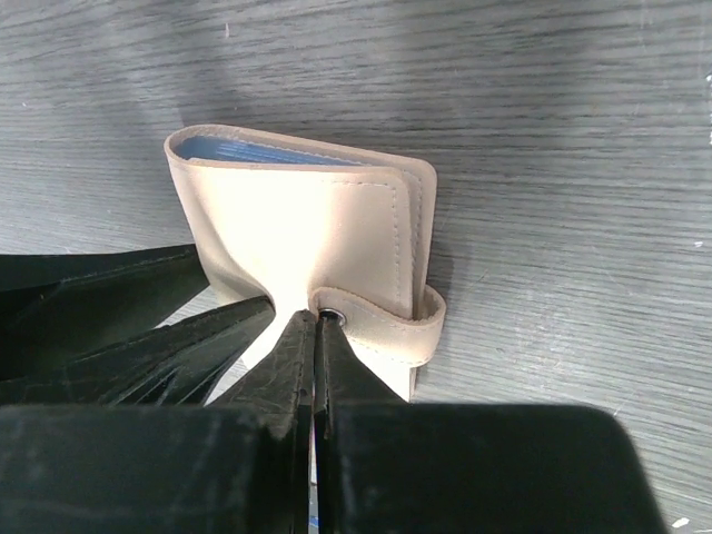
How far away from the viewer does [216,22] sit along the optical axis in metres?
0.119

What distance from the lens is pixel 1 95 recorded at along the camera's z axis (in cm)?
17.5

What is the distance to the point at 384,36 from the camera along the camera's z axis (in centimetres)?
10.5

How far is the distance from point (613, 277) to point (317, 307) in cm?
8.0

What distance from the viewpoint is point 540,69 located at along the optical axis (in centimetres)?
9.7

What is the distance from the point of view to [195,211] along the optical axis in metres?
0.140

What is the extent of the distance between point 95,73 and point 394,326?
0.402ft

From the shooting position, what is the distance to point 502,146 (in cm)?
11.1

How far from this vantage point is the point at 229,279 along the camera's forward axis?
0.161 m

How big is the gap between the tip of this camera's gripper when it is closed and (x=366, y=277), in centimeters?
2.4

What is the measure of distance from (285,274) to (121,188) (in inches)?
3.29

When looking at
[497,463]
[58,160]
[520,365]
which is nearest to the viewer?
[497,463]

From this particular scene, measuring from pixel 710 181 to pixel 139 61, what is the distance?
0.145 m

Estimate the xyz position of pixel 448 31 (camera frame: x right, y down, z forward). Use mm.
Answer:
(19, -48, 99)

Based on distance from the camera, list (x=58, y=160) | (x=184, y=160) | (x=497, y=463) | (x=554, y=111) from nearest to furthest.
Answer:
(x=497, y=463) → (x=554, y=111) → (x=184, y=160) → (x=58, y=160)

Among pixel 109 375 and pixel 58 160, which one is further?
pixel 58 160

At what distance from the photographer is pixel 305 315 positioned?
5.38 inches

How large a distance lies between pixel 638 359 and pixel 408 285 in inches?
2.59

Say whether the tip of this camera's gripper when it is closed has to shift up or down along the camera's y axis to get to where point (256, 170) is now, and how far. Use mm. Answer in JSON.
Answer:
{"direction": "up", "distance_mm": 42}

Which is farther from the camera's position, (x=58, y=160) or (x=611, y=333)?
(x=58, y=160)

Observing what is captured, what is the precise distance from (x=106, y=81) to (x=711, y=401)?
0.655 ft

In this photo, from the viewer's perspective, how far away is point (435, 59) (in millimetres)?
104

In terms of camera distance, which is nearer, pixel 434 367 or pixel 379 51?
pixel 379 51

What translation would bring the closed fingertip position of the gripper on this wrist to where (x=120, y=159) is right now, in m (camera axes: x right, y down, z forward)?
(-0.074, -0.057, 0.022)

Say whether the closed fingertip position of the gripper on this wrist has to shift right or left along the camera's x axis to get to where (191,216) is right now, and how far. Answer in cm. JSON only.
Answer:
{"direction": "left", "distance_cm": 3.8}

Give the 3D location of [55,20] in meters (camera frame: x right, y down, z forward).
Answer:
(-0.091, -0.075, 0.139)

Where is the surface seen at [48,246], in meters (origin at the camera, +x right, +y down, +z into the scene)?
(-0.164, -0.011, 0.246)
